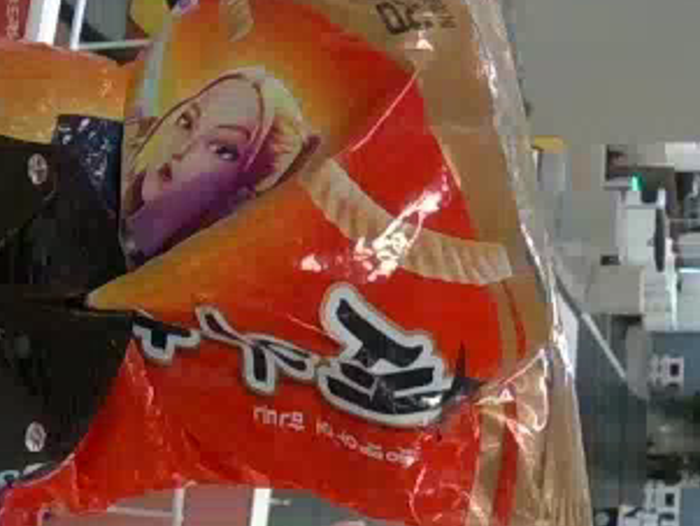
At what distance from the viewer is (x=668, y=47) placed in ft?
5.971

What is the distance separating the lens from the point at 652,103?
6.811 ft

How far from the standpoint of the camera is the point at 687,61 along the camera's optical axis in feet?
6.112

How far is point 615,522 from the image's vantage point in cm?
823.6

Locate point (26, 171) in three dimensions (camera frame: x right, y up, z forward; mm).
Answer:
(-52, 15, 155)

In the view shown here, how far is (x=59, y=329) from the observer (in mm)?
159

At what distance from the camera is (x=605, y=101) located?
6.866 ft

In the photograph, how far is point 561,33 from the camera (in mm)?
1823

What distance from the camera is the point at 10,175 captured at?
0.497 ft

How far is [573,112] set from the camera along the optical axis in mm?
2188
